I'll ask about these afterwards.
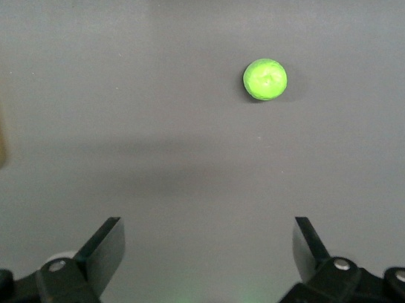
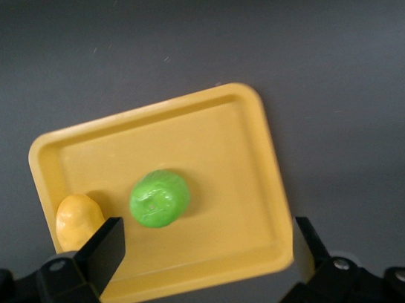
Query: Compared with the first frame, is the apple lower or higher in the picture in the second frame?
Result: lower
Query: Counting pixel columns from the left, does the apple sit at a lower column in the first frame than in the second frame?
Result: no
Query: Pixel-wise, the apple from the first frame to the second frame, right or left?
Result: left
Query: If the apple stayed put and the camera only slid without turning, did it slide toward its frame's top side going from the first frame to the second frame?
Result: yes
